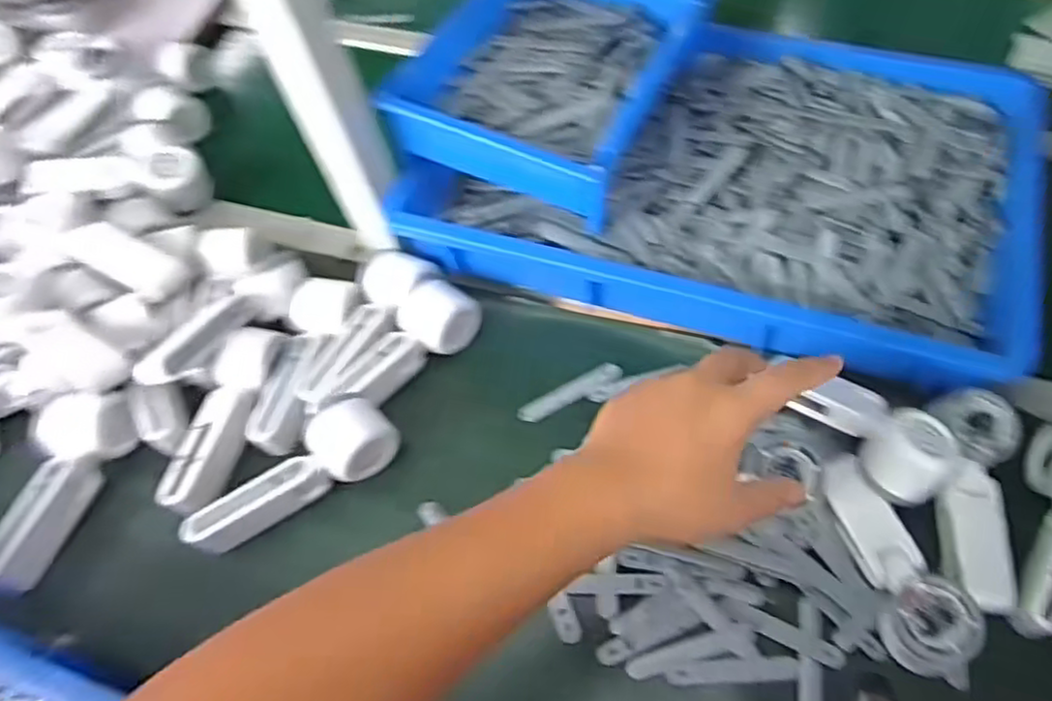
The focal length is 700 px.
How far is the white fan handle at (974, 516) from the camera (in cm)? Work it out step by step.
Opposite edges: (973, 388), (986, 614)
True size ≈ 17.7 cm
Apparent size = √((986 − 973)² + (614 − 388)²) = 226 px
Distance from the camera = focal length × true size ÷ apparent size = 700 × 17.7 ÷ 226 = 54.8 cm
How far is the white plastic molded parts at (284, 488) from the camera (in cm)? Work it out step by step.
Opposite edges: (178, 534), (389, 420)
True size ≈ 19.9 cm
Apparent size = √((389 − 178)² + (534 − 420)²) = 240 px
Distance from the camera = focal length × true size ÷ apparent size = 700 × 19.9 ÷ 240 = 58.0 cm
